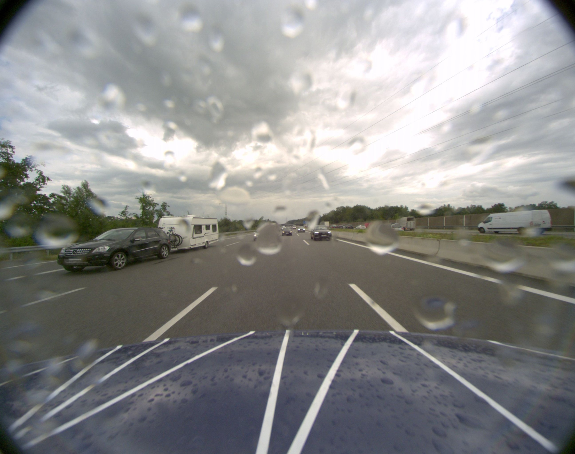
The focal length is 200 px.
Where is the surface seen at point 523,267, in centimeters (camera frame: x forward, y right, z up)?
(556, 646, -105)

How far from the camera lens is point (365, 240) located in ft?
56.3

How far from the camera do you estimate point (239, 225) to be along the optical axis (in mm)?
72187

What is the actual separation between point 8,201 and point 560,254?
1556 inches

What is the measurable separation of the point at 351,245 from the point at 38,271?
1766 centimetres

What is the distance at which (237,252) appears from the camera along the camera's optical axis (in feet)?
44.5

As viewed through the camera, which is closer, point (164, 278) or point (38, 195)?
point (164, 278)

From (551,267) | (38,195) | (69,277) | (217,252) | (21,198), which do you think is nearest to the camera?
(551,267)

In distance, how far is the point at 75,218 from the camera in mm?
18659

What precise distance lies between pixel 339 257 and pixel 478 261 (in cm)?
517

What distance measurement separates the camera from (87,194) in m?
19.9

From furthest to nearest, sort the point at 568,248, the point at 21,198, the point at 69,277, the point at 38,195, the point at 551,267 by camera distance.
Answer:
the point at 38,195 > the point at 21,198 > the point at 69,277 > the point at 568,248 > the point at 551,267

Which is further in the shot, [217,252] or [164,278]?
[217,252]

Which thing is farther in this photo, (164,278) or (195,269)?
(195,269)

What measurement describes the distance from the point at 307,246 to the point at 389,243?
5.88 m

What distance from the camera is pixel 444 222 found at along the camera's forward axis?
44387mm

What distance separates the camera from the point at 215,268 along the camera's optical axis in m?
8.54

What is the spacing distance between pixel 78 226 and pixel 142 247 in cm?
1560

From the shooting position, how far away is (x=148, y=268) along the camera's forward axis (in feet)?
29.3

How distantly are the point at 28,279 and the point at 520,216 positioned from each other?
1464 inches

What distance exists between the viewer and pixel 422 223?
5168cm

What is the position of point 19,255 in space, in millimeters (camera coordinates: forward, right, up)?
(14390, -19203, -1859)

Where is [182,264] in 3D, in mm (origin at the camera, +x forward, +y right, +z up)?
(9580, -5044, -1688)
